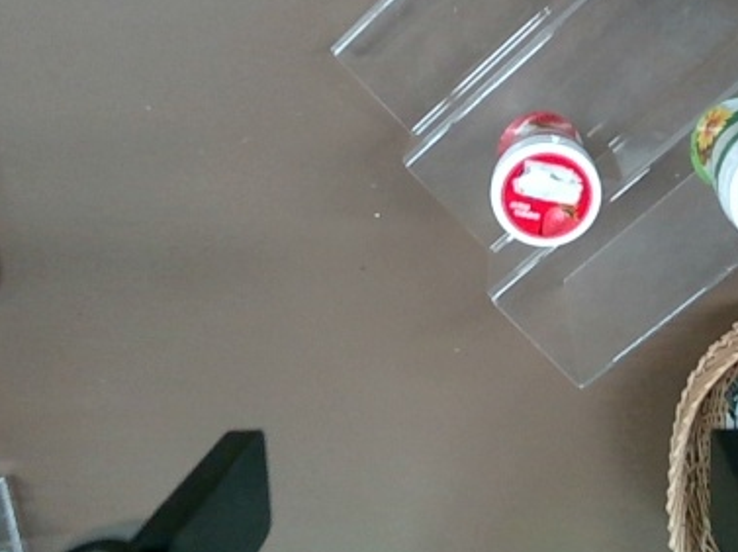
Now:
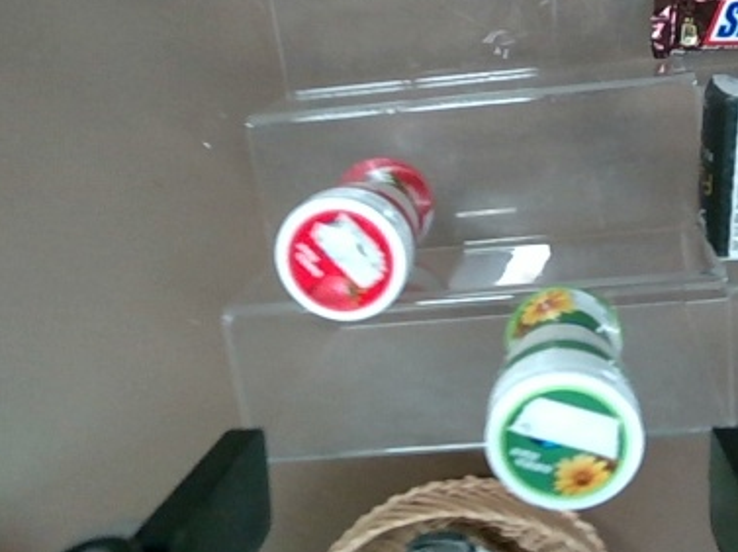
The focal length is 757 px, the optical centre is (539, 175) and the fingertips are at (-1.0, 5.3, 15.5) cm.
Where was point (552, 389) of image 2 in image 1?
out of view
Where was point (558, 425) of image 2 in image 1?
out of view
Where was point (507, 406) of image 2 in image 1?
[737, 195]
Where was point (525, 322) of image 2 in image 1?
[703, 147]
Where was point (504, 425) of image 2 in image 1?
out of view
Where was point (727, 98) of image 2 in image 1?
out of view
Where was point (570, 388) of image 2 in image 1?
out of view
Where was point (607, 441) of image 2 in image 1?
out of view
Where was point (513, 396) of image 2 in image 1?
[736, 186]
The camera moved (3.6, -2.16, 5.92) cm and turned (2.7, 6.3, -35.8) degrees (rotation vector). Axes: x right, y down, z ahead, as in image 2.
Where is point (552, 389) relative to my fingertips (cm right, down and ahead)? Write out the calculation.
Same point in image 1: out of view, so can't triangulate
Depth by eye ~ 25.6 cm
Right of the camera = (x - centre x) * depth / focal length = (552 - 539) * 25.6 / 757 = 0.4 cm
Down from the camera = (y - centre y) * depth / focal length = (389 - 175) * 25.6 / 757 = 7.2 cm
From the fingertips = (right, down, depth) - fingertips = (0.4, 7.2, 25.6) - (-1.0, 5.3, 15.5) = (1.4, 1.9, 10.1) cm
Would closing now pinch that exact spot? no
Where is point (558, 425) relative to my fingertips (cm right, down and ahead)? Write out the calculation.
Same point in image 1: out of view, so can't triangulate
Depth by eye ~ 25.7 cm
Right of the camera = (x - centre x) * depth / focal length = (558 - 539) * 25.7 / 757 = 0.6 cm
Down from the camera = (y - centre y) * depth / focal length = (425 - 175) * 25.7 / 757 = 8.5 cm
From the fingertips = (right, down, depth) - fingertips = (0.6, 8.5, 25.7) - (-1.0, 5.3, 15.5) = (1.6, 3.2, 10.2) cm
Would closing now pinch that exact spot? no
